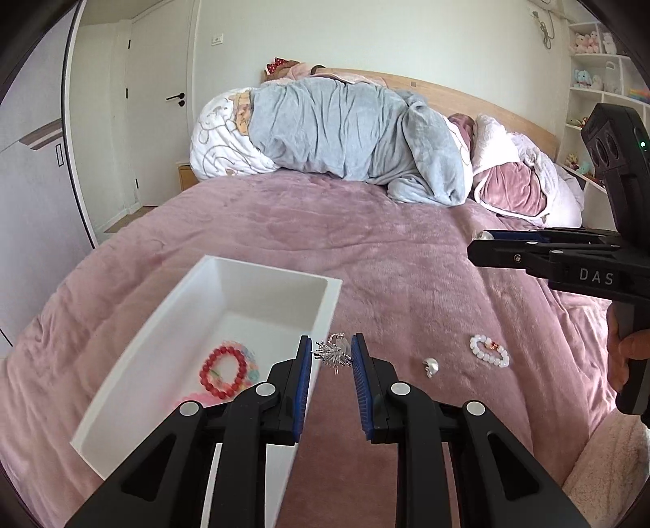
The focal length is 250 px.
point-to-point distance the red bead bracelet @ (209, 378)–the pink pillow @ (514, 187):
115 cm.
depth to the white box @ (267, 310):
34 cm.
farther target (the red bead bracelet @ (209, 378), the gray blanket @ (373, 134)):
The gray blanket.
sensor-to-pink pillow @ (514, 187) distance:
76 cm.
